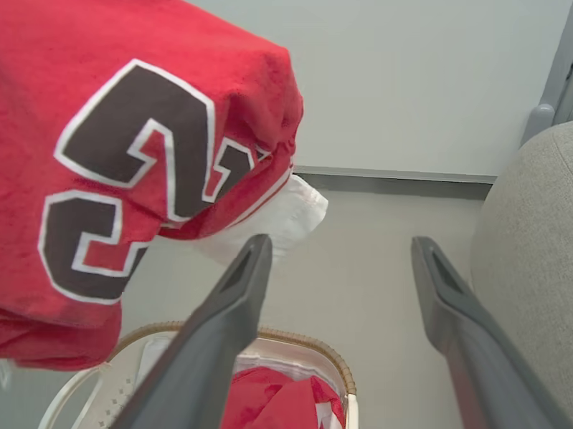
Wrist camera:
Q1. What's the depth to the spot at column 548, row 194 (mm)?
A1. 287

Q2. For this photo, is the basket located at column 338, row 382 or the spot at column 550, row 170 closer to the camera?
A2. spot at column 550, row 170

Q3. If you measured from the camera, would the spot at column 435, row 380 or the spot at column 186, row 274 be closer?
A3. spot at column 435, row 380

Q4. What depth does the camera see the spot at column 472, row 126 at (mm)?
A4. 598

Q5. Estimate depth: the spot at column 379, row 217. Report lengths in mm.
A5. 709

